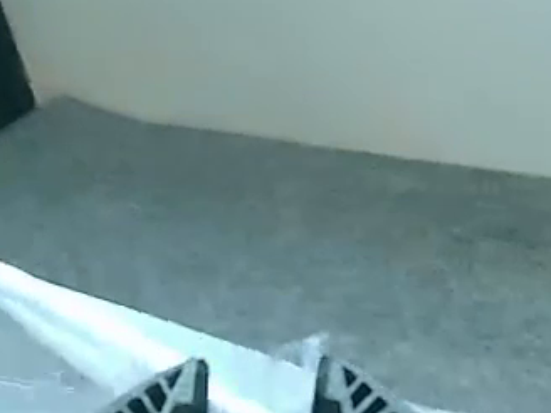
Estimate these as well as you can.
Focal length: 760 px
The distance between the camera and the point at (387, 52) comes out to 0.543 m.
Between the point at (430, 264) and the point at (187, 210), the one closer to the camera is the point at (430, 264).
In camera coordinates, the point at (131, 153) has a depth of 0.637 m.
The distance of the point at (430, 264) from the point at (131, 153) is about 0.299 m.
